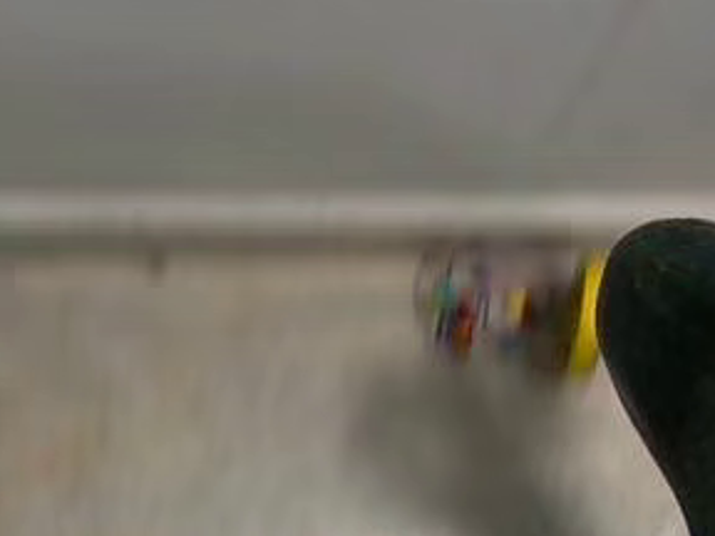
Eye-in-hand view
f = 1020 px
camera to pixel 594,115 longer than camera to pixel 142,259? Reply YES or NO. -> NO
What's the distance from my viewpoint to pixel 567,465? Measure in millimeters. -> 709 millimeters
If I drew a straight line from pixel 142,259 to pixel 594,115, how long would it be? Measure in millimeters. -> 314 millimeters
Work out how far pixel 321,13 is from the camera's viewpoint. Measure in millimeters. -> 403 millimeters
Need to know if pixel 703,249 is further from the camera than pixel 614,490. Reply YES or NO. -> NO
